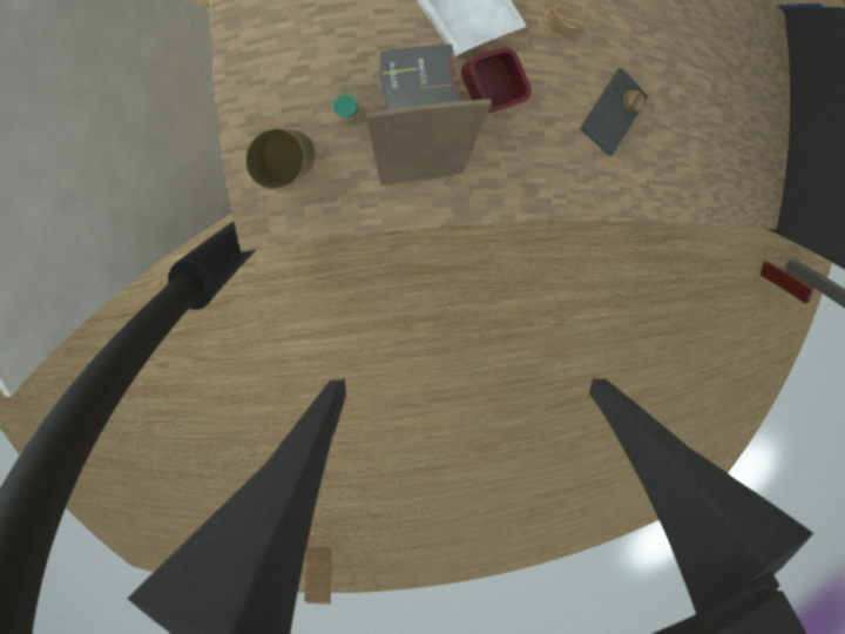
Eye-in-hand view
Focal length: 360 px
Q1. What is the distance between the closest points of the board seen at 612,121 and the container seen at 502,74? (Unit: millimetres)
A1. About 112 millimetres.

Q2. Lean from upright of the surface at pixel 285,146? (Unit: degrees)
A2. About 90 degrees.

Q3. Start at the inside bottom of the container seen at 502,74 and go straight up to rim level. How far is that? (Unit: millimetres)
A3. About 40 millimetres.

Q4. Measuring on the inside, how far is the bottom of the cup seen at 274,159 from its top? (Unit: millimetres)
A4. About 70 millimetres.

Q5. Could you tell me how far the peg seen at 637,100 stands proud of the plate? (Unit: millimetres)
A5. About 15 millimetres.

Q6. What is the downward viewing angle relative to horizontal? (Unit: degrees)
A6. About 60 degrees.

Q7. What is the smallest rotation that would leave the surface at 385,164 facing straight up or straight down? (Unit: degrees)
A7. About 62 degrees.

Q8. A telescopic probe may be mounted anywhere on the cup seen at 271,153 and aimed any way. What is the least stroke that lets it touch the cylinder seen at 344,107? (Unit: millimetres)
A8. About 51 millimetres.

